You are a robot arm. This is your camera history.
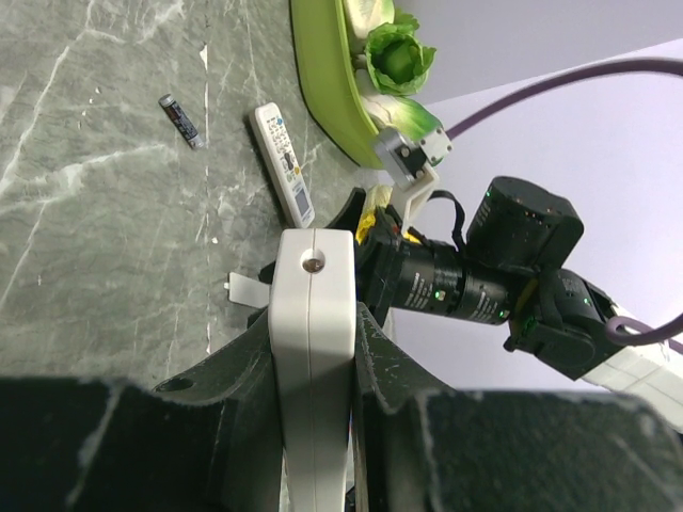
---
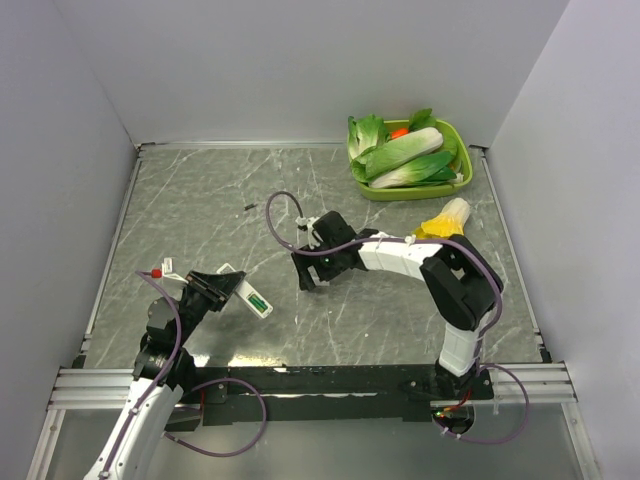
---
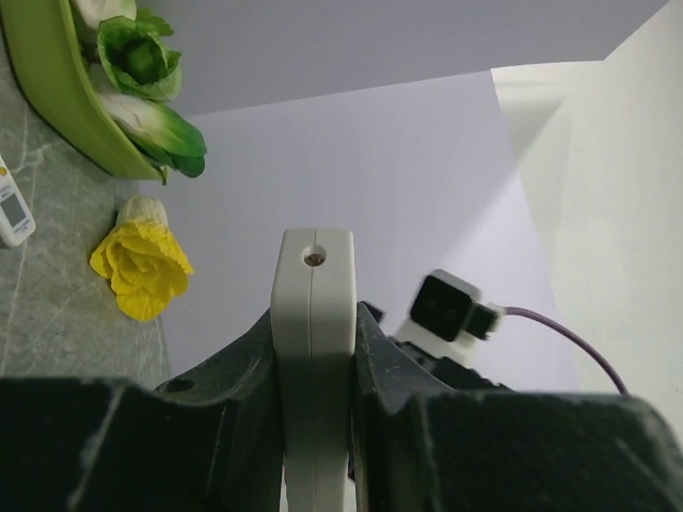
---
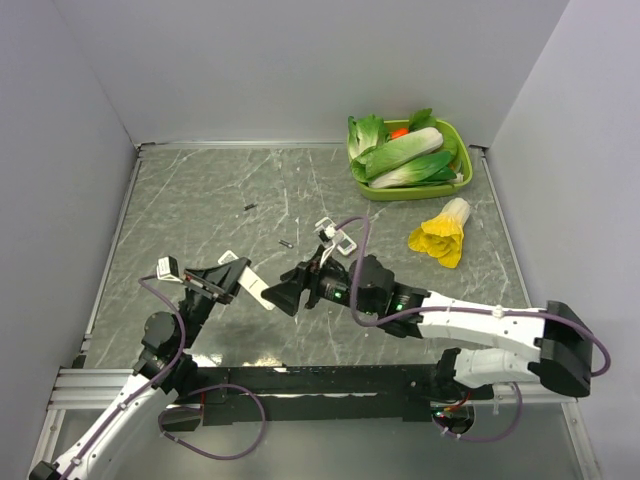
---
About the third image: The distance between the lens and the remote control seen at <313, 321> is 3.7 in.
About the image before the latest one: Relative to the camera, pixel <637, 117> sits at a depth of 45.9 in.
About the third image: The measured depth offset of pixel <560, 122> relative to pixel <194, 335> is 11.8 in.
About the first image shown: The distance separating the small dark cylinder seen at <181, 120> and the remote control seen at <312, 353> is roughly 10.3 in.
